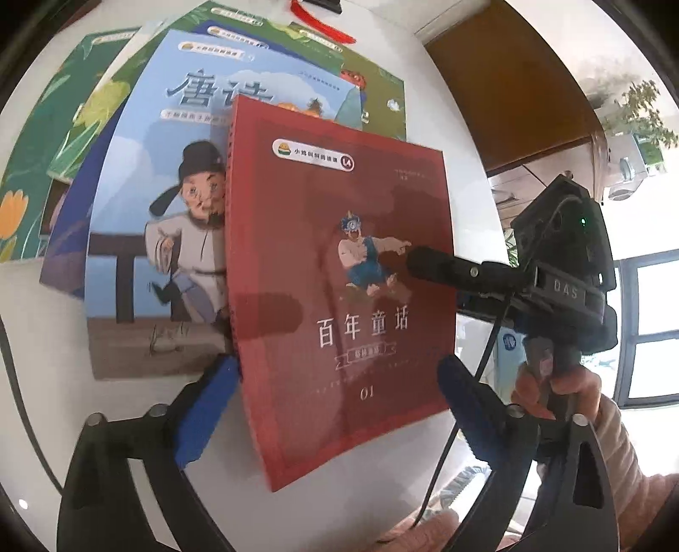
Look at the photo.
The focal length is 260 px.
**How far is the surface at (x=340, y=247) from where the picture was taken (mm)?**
The surface at (x=340, y=247) sits 142 mm from the camera.

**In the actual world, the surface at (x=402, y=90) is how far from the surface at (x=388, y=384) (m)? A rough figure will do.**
The distance separating the surface at (x=402, y=90) and the surface at (x=388, y=384) is roughly 0.31 m.

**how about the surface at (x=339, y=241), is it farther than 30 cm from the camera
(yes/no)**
No.

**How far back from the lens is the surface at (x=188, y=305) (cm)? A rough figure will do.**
Seen from the camera, the surface at (x=188, y=305) lies at a depth of 10 cm.

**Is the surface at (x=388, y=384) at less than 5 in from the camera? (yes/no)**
No.

